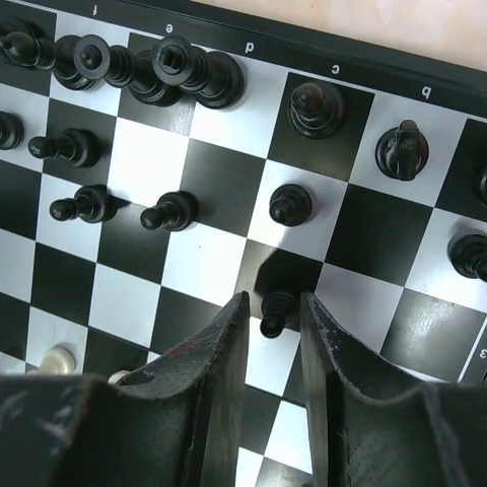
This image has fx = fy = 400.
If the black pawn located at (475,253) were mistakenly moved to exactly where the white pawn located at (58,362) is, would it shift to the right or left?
Left.

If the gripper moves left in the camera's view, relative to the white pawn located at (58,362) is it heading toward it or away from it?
Toward it.

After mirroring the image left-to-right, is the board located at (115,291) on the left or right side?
Right.

